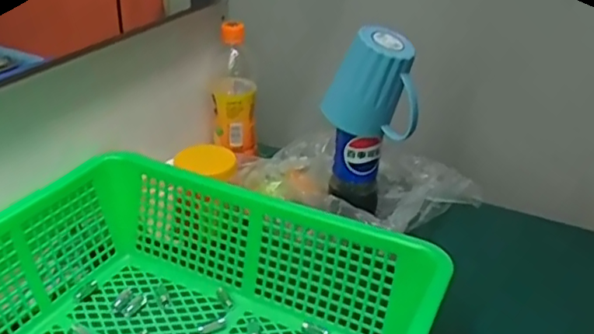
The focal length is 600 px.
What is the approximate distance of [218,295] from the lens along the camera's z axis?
2.061ft

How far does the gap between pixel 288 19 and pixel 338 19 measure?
17.6cm

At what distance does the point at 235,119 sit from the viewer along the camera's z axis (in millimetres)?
822

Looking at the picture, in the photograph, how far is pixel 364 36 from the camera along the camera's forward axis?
2.151 ft

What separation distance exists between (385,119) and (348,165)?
73 millimetres

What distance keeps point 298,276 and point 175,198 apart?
0.161m

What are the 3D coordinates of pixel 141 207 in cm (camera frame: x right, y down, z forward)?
(-17.4, 4.5, 66.6)

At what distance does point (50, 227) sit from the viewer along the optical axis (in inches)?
23.60

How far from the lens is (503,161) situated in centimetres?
105.8

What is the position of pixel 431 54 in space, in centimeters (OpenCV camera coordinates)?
(26.0, -21.6, 114.6)

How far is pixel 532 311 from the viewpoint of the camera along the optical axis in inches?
32.39

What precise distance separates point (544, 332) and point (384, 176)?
0.311 meters

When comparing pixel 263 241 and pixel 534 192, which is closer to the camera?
pixel 263 241

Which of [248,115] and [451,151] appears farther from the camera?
[451,151]

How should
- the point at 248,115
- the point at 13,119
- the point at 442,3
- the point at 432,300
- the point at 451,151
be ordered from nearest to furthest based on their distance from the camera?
the point at 432,300
the point at 13,119
the point at 248,115
the point at 442,3
the point at 451,151

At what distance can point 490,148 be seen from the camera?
1.069 m

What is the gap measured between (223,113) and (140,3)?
2.604ft

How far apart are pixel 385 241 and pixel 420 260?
3.6 centimetres

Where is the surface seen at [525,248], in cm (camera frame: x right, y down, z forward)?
(30.3, 10.8, 79.2)

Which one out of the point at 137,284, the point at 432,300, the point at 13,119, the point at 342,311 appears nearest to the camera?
the point at 432,300

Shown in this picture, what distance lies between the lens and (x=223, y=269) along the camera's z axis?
25.02 inches

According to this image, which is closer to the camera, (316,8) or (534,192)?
(534,192)

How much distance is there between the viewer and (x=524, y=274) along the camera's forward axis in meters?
0.808
